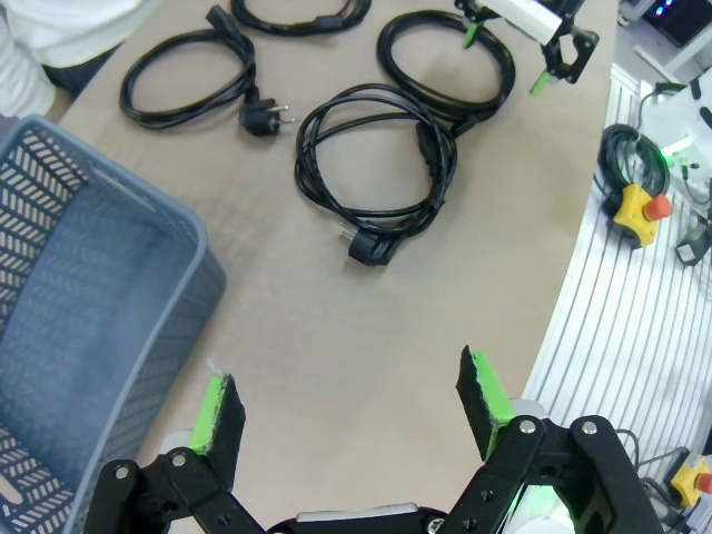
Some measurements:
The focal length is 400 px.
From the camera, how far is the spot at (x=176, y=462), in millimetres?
Approximately 89 mm.
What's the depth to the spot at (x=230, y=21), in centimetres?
Approximately 38.2 cm.
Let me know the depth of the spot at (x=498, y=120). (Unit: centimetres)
Approximately 42.5 cm.
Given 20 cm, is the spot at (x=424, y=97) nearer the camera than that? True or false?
False.
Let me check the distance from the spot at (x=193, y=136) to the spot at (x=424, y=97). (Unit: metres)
Approximately 0.250 m.
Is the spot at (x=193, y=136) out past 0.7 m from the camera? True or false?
False.
